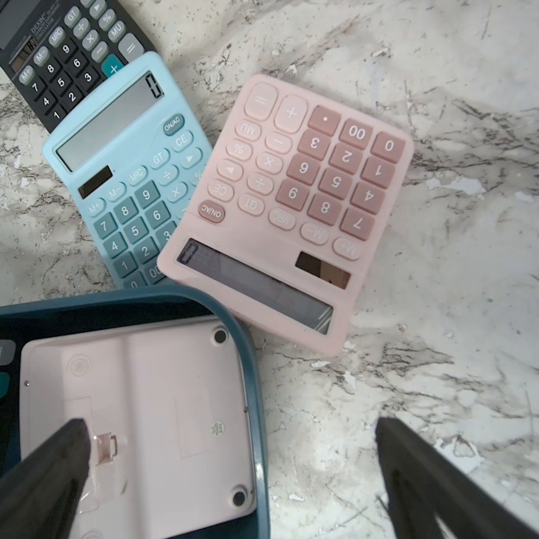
Which lateral direction should the end effector move to line up with the pink calculator at (275, 240)?
A. right
B. left
A
From the light blue calculator at (129, 148) to the black calculator at (59, 43): what is the 3D move in camera-relative left/right, up/down and forward/back?
A. 7.0 cm right, 9.6 cm down, 3.3 cm forward
B. 7.0 cm left, 9.6 cm up, 3.3 cm forward
C. 7.0 cm left, 9.6 cm down, 3.3 cm forward
D. 7.0 cm right, 9.6 cm up, 3.3 cm forward
B
The light blue calculator at (129, 148) doesn't move. Which direction in the frame, up or down, does the pink calculator at (275, 240) have to travel to reach it?
A. down
B. up
B
In the direction the gripper is pointing, would moving 14 cm take the fingertips beyond the pink calculator at (275, 240)?
A. No
B. Yes
B
